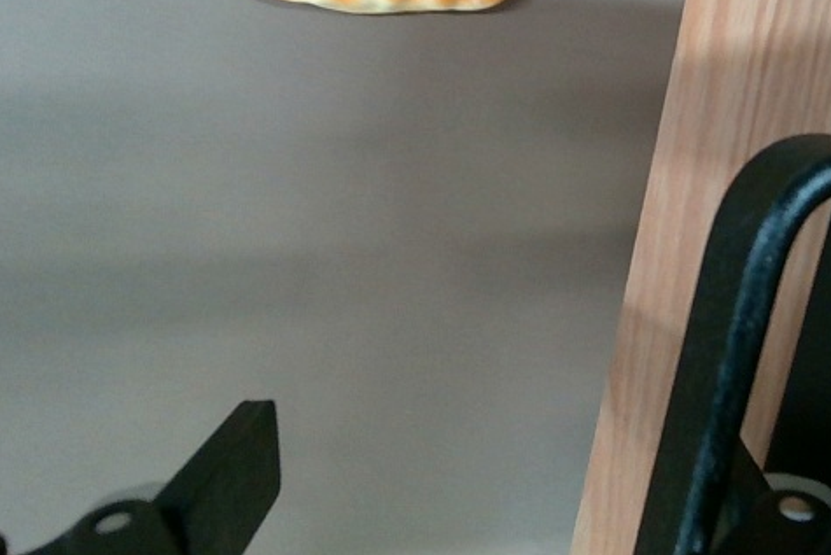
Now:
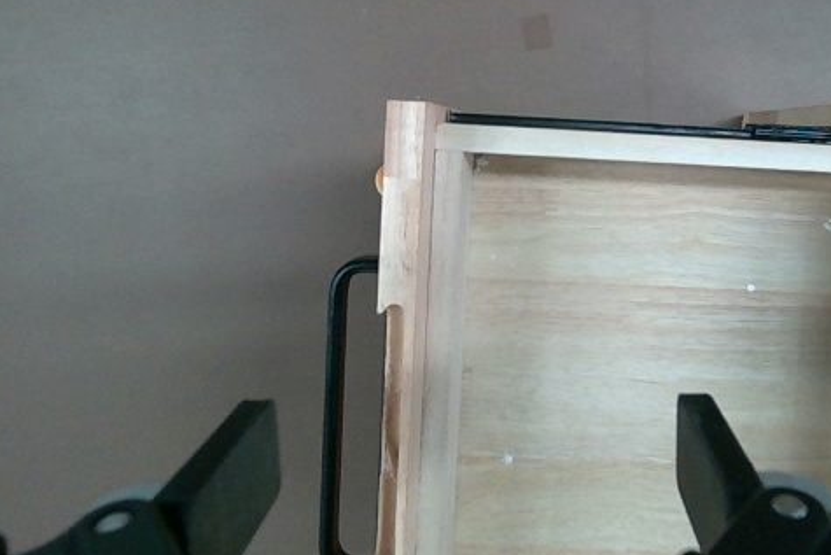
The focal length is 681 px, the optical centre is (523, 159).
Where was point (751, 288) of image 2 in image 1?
out of view
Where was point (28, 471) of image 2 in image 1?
out of view
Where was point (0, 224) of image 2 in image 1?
out of view
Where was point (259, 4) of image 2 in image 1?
out of view
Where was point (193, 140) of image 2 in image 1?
out of view
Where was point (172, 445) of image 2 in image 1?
out of view
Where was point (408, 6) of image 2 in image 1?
out of view
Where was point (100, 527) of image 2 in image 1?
on the gripper
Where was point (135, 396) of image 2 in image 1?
out of view
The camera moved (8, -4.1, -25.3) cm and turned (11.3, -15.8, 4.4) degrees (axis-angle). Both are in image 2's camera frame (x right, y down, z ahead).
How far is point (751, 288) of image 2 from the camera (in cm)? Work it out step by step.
Same point in image 1: out of view, so can't triangulate
Depth: about 38.8 cm
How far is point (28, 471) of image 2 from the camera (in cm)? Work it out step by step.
Same point in image 1: out of view, so can't triangulate
Depth: about 61.0 cm
